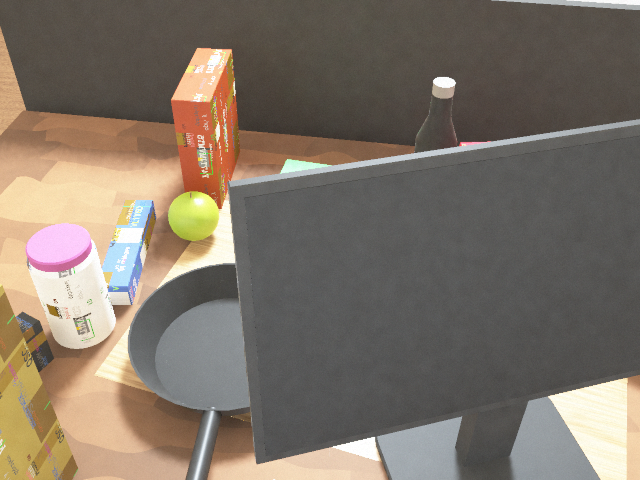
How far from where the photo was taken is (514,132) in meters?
1.230

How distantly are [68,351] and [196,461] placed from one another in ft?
0.916

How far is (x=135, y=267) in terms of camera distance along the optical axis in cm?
96.7

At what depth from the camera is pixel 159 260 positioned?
1.020 metres

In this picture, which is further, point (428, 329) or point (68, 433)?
point (68, 433)

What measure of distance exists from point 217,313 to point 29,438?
322 millimetres

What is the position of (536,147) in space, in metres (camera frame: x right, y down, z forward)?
(0.146, -0.062, 0.470)

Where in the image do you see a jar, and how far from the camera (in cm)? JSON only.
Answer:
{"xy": [70, 285], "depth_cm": 81.7}

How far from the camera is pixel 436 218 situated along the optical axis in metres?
0.488

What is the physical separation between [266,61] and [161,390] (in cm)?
63.5

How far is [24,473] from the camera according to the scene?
2.167 feet

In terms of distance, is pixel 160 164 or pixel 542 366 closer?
pixel 542 366

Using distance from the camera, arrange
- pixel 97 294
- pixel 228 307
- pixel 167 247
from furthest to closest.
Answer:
pixel 167 247 > pixel 228 307 > pixel 97 294

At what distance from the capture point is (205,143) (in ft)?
3.380

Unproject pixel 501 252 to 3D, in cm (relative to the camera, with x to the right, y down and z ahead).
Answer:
(13.8, 0.9, 53.0)

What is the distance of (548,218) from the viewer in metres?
0.519

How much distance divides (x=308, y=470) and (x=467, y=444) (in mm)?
175

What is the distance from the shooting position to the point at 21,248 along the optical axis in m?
1.038
